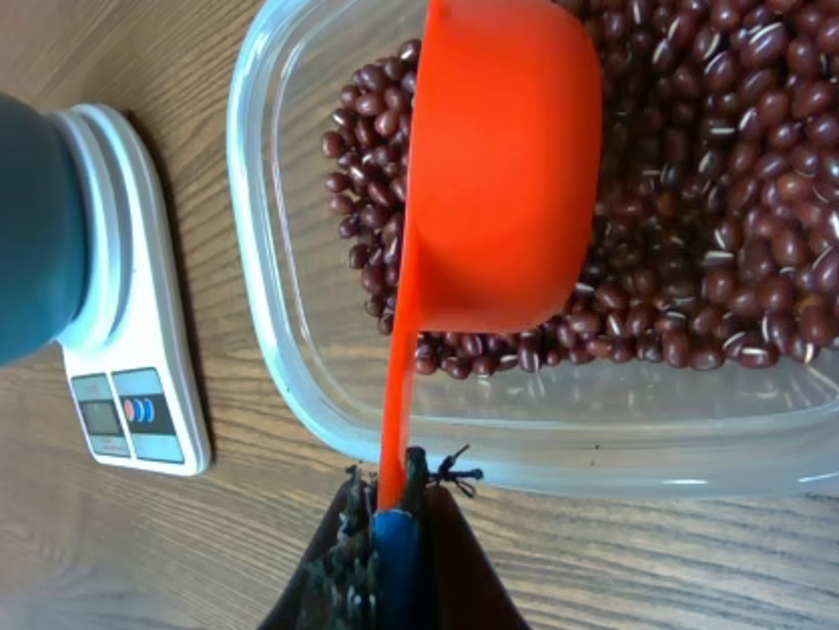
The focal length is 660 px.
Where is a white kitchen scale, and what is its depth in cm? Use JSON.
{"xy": [127, 360], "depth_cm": 36.8}
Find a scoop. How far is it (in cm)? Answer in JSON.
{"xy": [506, 121], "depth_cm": 10.4}
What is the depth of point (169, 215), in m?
0.363
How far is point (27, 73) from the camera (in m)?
0.513
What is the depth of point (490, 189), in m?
0.104
